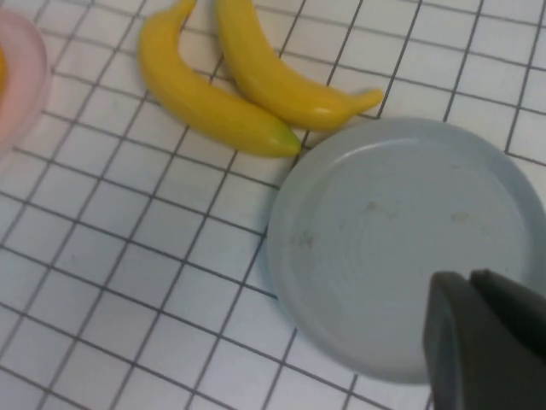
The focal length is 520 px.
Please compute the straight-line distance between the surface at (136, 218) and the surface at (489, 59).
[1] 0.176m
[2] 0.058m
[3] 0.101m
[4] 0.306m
4
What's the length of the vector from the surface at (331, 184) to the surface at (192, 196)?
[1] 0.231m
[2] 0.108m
2
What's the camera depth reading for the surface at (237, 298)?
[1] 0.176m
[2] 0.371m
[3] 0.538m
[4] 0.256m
2
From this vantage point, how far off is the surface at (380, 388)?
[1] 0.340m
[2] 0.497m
1
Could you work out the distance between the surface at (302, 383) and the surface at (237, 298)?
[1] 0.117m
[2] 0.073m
2
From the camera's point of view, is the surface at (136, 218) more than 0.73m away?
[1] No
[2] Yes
1
